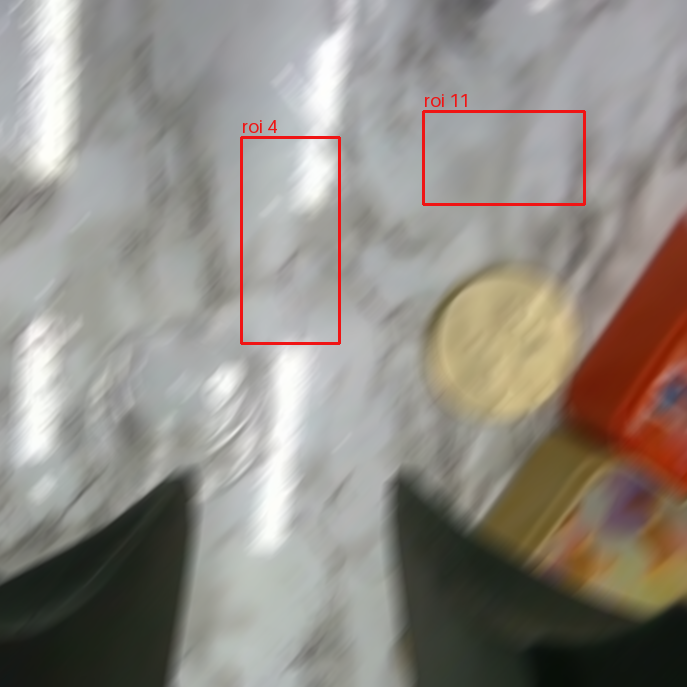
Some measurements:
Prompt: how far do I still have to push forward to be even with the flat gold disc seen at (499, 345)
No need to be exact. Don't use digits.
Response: seventeen centimetres

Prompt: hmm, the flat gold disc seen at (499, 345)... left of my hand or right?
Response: right

